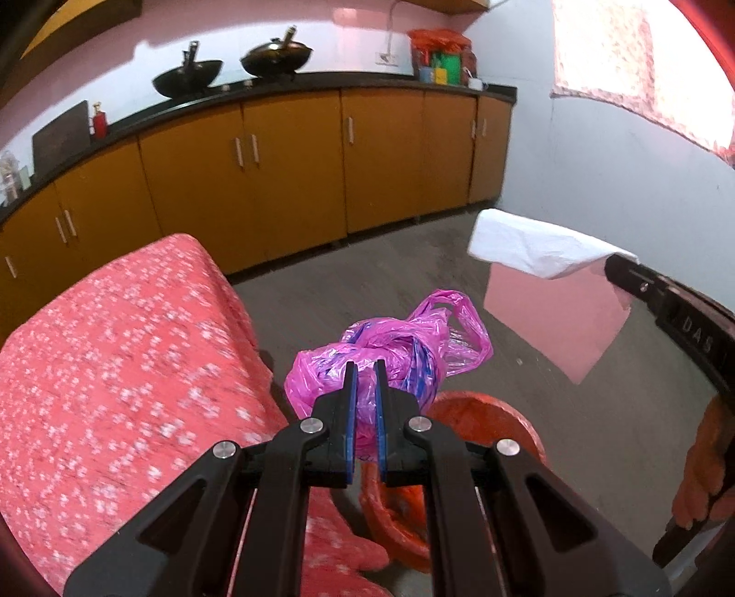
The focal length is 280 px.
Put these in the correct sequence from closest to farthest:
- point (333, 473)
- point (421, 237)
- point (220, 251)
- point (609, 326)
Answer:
point (333, 473)
point (609, 326)
point (220, 251)
point (421, 237)

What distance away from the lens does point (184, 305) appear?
267mm

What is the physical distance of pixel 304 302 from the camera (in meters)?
1.03

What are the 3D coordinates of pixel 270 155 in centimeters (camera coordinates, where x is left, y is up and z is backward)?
(34.9, 51.3, -88.4)

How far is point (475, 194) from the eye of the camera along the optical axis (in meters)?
1.55

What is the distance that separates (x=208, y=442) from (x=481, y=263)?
4.101 feet

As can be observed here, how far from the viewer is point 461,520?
0.135ft

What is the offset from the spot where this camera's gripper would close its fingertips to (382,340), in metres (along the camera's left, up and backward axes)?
(-0.007, 0.015, -0.002)

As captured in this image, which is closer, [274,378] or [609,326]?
[609,326]

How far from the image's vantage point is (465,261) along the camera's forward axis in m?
1.22

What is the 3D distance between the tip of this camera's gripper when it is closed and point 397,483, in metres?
0.07

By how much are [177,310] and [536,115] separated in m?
1.88

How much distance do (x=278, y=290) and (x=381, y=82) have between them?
3.128 feet

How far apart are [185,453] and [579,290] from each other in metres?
0.30

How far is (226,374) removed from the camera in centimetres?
20.7

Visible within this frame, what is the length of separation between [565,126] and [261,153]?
1561mm

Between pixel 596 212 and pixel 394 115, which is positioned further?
pixel 596 212

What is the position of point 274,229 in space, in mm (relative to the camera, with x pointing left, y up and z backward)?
(371, 275, -1067)

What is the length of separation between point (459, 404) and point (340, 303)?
2.177 ft

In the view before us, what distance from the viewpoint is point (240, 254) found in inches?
41.05

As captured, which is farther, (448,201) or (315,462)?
(448,201)

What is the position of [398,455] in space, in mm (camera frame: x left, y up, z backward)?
(-8, -41, -66)

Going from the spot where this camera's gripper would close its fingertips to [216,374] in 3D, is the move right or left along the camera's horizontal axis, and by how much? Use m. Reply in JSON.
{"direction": "left", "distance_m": 0.123}

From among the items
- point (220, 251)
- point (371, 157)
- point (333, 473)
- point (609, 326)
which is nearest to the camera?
point (333, 473)

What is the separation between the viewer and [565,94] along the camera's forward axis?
0.95 meters

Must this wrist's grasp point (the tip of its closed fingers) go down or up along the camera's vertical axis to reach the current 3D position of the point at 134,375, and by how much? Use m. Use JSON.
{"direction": "down", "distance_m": 0.038}

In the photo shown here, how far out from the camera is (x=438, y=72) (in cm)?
128.3
